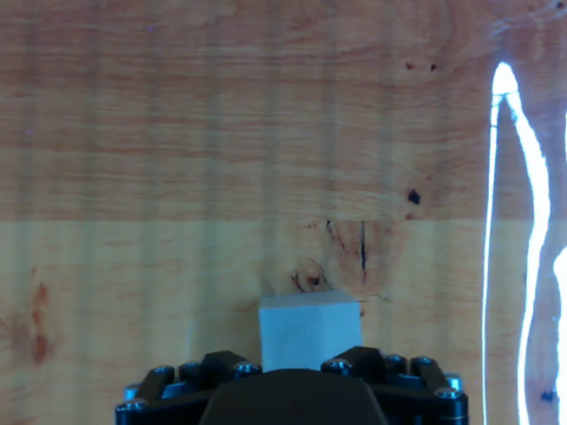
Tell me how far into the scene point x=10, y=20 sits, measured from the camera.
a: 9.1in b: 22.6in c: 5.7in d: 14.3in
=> d
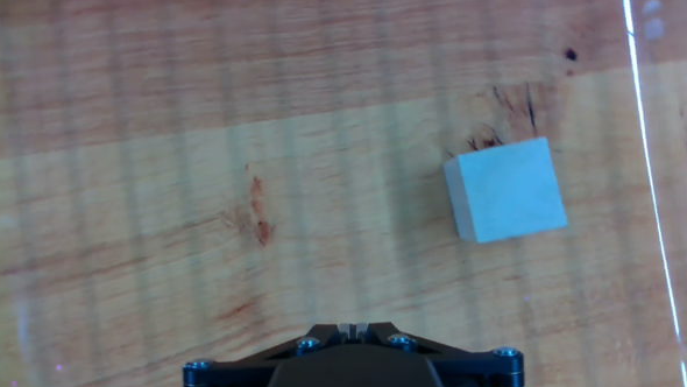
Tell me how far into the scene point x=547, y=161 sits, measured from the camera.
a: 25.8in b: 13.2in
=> b
